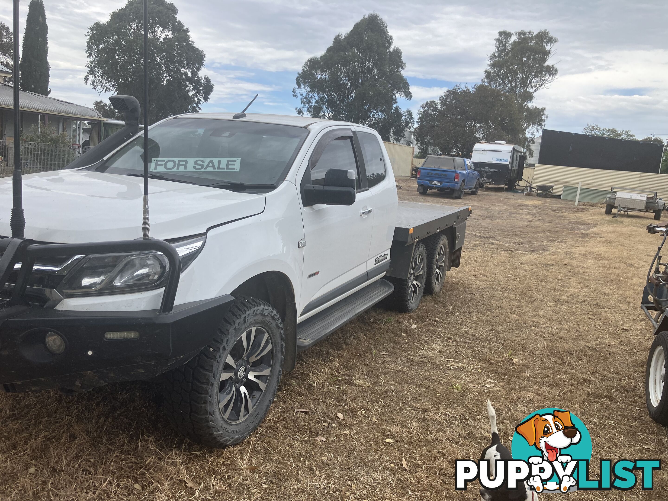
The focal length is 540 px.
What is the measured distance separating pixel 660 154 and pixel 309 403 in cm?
3582

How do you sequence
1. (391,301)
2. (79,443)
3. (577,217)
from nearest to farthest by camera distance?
(79,443) → (391,301) → (577,217)

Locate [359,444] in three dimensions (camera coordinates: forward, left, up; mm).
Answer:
(3248, -154, -1177)

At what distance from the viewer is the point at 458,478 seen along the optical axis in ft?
8.63

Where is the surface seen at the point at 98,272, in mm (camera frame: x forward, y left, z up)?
(2396, 1049, -99)

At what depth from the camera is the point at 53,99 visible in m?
25.8

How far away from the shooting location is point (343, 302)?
14.9ft

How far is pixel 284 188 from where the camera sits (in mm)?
3408

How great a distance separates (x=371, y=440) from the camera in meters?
3.30

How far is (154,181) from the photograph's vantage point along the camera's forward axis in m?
3.46

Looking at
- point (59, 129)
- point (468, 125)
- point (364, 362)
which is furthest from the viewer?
point (468, 125)

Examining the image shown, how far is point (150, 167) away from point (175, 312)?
166 centimetres

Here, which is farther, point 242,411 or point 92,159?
point 92,159

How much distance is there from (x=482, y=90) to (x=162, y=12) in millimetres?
30980

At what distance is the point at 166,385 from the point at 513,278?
664cm

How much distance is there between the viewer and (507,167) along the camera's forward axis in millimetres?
31625

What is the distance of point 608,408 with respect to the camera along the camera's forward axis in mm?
3945

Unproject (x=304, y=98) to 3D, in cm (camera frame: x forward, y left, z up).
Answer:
(5353, 295, 1511)

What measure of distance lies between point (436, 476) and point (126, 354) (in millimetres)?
1792

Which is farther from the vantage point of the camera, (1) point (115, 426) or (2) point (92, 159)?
(2) point (92, 159)

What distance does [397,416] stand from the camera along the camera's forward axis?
3629mm

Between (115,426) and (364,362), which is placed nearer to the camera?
(115,426)

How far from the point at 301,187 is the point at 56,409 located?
2033 millimetres
